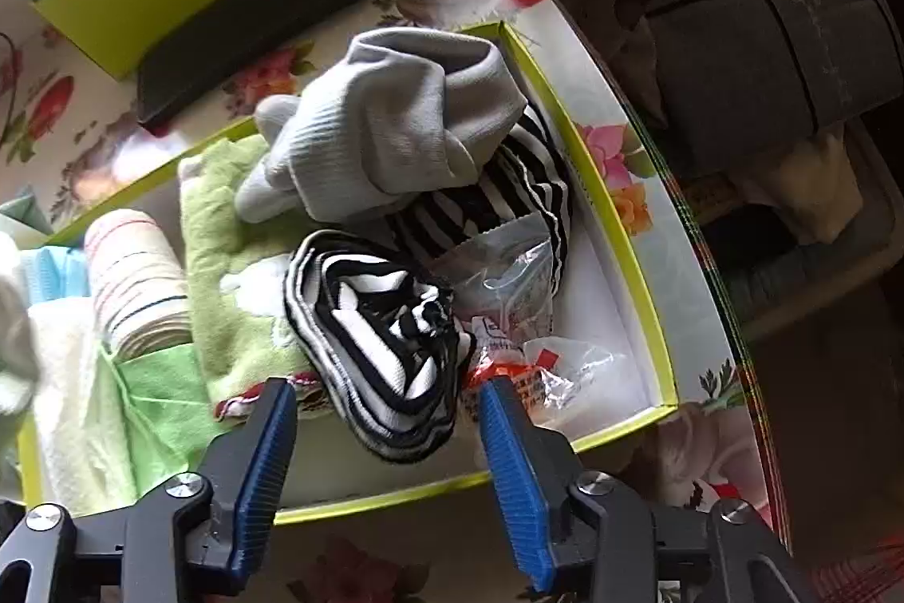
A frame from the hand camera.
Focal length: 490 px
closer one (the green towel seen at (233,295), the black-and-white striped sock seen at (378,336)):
black-and-white striped sock
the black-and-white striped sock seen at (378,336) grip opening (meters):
0.04
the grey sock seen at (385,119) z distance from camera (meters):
0.14
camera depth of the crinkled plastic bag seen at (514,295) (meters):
0.14
